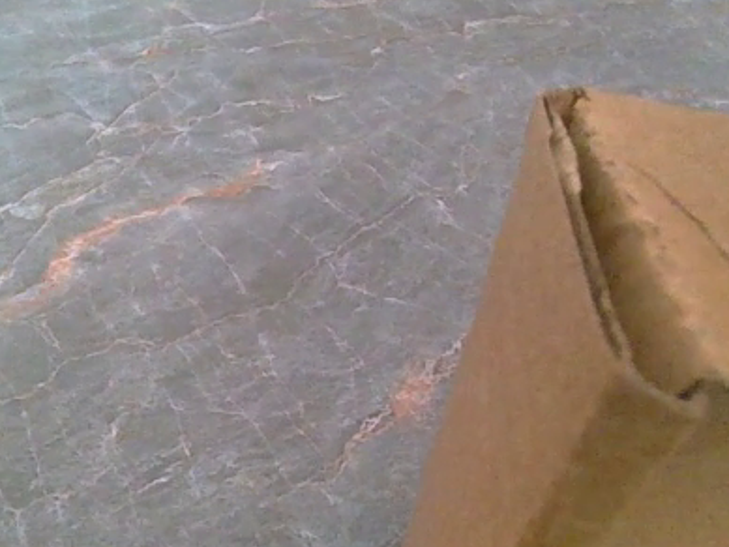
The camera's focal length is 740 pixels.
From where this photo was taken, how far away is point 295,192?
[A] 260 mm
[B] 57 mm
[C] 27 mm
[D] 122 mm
A

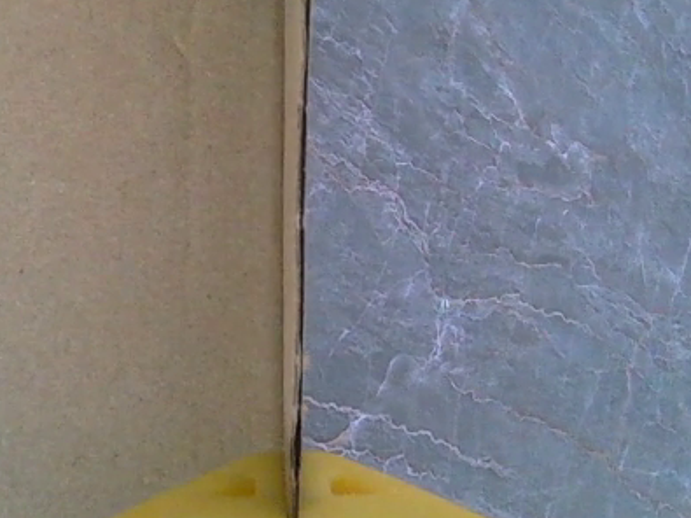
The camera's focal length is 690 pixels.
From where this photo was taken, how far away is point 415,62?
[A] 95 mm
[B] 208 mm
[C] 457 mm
B

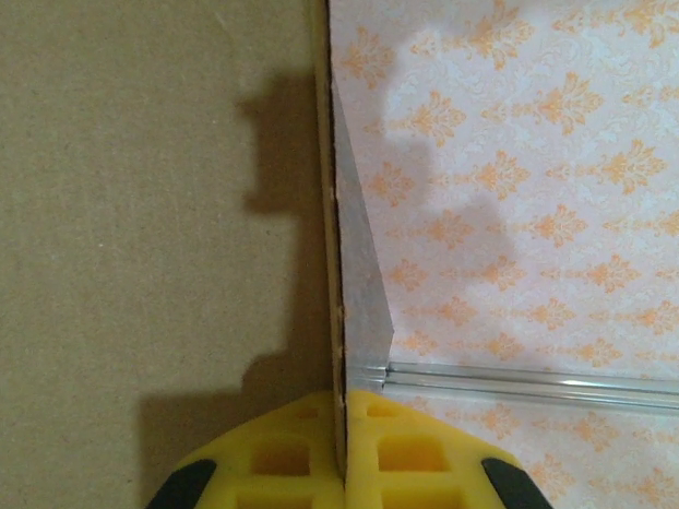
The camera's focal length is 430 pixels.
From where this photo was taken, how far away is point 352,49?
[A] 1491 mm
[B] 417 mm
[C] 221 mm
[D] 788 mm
B

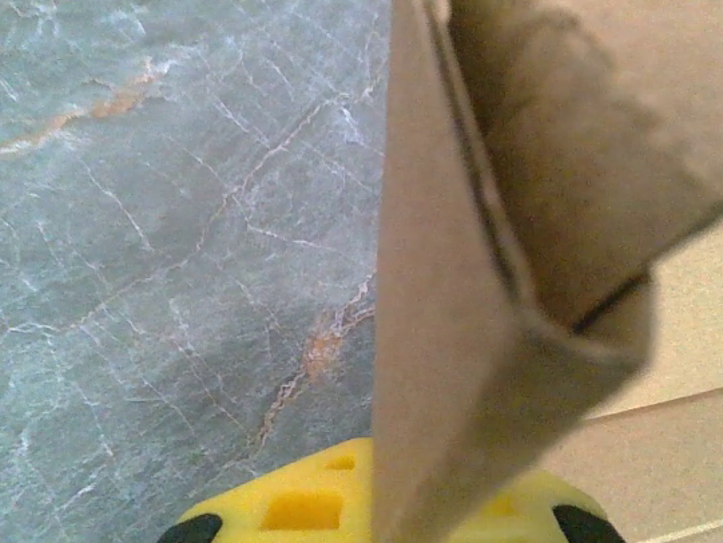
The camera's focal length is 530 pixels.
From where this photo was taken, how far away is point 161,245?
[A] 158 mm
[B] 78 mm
A

